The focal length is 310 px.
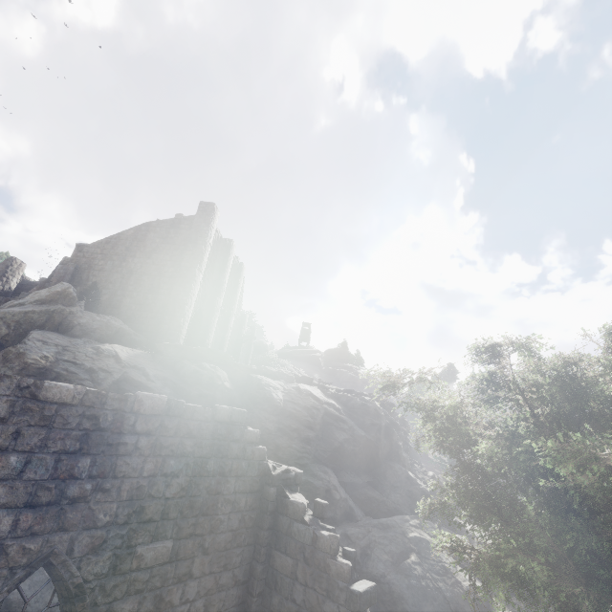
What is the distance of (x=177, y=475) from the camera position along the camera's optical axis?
708 cm

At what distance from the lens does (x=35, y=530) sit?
5.19 metres

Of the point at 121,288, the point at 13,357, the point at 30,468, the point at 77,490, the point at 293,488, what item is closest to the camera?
the point at 30,468

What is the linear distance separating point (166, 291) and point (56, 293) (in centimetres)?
679

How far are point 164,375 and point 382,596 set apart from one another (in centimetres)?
1356

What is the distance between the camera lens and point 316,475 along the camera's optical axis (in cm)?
1533

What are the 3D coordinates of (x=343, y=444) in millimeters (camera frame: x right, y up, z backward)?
(2154, -7881, -17453)

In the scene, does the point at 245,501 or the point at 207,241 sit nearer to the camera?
the point at 245,501

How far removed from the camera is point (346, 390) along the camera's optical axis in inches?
945

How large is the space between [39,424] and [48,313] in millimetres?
12990

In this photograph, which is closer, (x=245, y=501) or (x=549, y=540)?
(x=549, y=540)

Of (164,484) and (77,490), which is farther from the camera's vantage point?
(164,484)

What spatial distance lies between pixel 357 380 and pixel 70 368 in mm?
62340

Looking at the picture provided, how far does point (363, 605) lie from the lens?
21.7 ft

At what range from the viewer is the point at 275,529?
8578 mm

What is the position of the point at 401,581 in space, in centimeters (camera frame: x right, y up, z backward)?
(400, -1159, -1286)

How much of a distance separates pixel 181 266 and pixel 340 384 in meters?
57.3

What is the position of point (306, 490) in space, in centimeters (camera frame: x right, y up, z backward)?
(2, -891, -1481)

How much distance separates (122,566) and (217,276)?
2361cm

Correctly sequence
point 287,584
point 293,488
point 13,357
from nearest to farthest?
point 287,584 < point 293,488 < point 13,357

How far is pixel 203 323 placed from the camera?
2592 cm

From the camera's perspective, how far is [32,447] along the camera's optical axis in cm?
530

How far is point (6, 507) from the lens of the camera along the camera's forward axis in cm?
497
